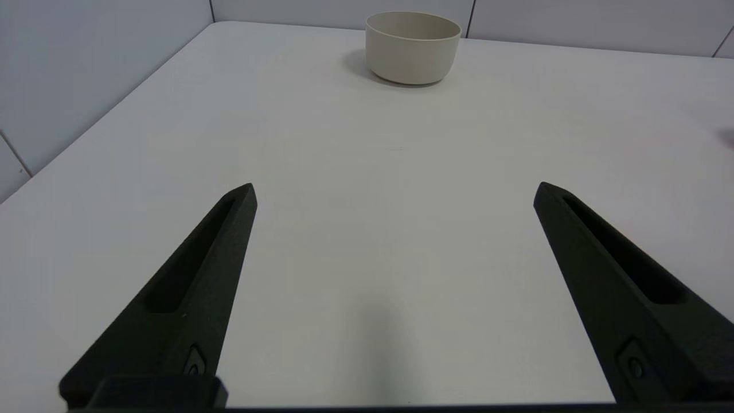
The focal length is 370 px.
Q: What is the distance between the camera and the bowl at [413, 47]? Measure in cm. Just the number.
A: 39
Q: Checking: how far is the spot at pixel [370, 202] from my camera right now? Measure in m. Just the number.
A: 0.27
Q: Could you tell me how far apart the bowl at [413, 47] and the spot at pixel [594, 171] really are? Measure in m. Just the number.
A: 0.22
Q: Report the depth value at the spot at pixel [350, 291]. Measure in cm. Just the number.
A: 21
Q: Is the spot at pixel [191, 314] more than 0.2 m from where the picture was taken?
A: No.
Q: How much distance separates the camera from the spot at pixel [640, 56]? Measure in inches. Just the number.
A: 23
